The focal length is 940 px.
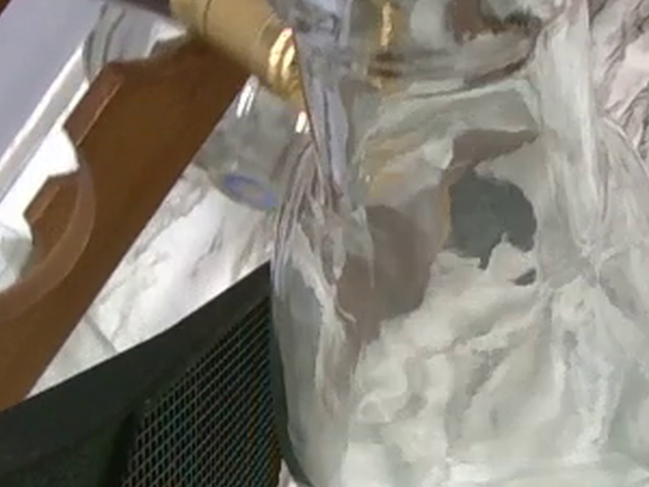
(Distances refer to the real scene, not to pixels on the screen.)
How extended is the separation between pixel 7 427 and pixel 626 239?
6.8 centimetres

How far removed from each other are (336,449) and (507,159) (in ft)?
0.147

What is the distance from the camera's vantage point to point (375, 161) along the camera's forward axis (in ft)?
0.306

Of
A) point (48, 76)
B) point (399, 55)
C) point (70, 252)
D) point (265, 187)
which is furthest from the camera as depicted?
point (48, 76)

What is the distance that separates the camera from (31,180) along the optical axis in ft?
2.145

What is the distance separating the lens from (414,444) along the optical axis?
11.2cm

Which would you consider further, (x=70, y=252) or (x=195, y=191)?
(x=195, y=191)

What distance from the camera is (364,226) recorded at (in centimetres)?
10.0

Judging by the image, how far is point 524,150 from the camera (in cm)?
9.2

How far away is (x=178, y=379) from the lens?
100 mm

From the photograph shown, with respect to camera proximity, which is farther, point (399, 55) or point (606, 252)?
point (606, 252)

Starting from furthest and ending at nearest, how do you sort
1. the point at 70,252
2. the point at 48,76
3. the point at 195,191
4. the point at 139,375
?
1. the point at 48,76
2. the point at 195,191
3. the point at 70,252
4. the point at 139,375

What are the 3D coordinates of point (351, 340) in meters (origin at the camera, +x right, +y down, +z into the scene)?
(0.003, 0.011, 0.109)

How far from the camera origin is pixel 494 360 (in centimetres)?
10.6

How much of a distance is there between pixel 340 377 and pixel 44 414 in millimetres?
33

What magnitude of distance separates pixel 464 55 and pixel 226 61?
0.792 feet

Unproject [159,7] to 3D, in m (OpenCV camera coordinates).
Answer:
(-0.050, -0.074, 0.303)

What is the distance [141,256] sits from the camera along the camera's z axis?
1.777 feet

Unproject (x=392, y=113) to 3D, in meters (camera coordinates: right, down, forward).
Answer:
(0.006, -0.012, 0.087)

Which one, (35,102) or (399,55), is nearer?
(399,55)

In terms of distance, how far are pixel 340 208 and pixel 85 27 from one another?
2.041 ft

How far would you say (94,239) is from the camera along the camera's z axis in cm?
32.6
